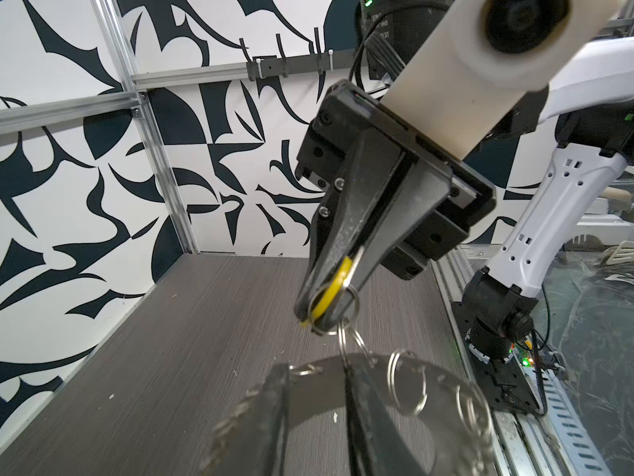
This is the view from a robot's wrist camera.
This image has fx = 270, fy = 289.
* **depth reading for the spot at pixel (327, 270) (m):** 0.095
* **direct distance the spot at pixel (546, 342)–the spot at pixel (596, 54) (m):** 0.425
* **dist the spot at pixel (10, 270) to the spot at pixel (487, 302) (m):** 0.769
* **the spot at pixel (10, 270) z distance from camera (m):** 0.441
* **deeper of the spot at pixel (618, 361) and the spot at pixel (596, 54):** spot at pixel (618, 361)
* **straight-line distance the spot at pixel (618, 361) to the spot at pixel (121, 444) (m):** 0.788
